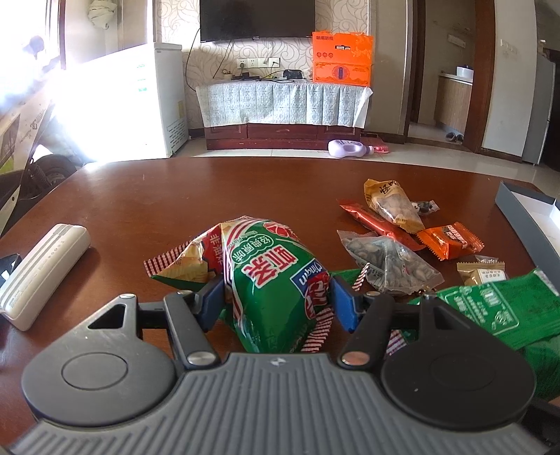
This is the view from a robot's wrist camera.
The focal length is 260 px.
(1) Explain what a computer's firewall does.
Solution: A firewall monitors network traffic and blocks connections that break its security rules.
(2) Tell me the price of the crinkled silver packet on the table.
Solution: I can't tell the price of the silver packet from a photo.
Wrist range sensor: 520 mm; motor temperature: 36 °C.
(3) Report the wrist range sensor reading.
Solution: The wrist range sensor reads 520 mm.
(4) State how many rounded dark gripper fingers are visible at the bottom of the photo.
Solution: Two gripper fingers.
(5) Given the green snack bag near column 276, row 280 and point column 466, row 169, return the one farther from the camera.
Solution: Point column 466, row 169 lies farther out.
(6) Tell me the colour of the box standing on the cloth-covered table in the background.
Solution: The box is orange.
